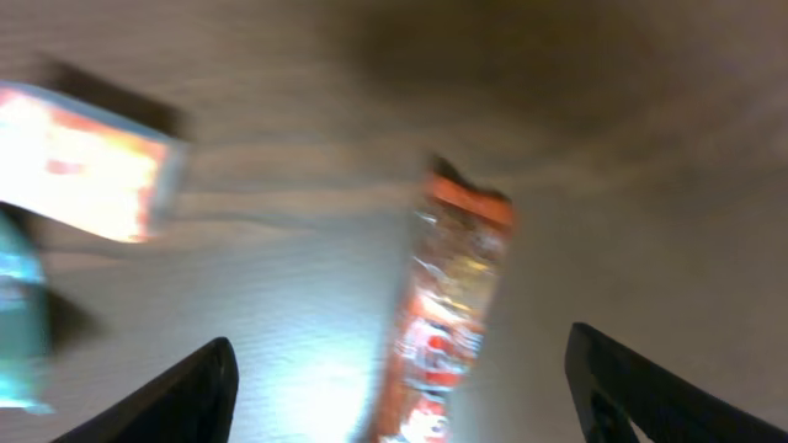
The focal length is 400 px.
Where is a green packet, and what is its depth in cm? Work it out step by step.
Pixel: (22, 297)
Edge pixels: (24, 240), (24, 407)
Apparent size = 407 - 240 = 167 px
True size ~ 8.0 cm
Depth = focal length * true size / apparent size = 400 * 8.0 / 167 = 19.2 cm
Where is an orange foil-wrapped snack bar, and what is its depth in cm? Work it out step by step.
Pixel: (466, 213)
Edge pixels: (406, 299), (483, 317)
Apparent size = sqrt((483 - 406)**2 + (317 - 299)**2) = 79 px
True size ~ 4.5 cm
Depth = focal length * true size / apparent size = 400 * 4.5 / 79 = 22.8 cm
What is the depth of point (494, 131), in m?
0.215
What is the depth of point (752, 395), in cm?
23.7
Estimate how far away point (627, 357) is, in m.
0.073
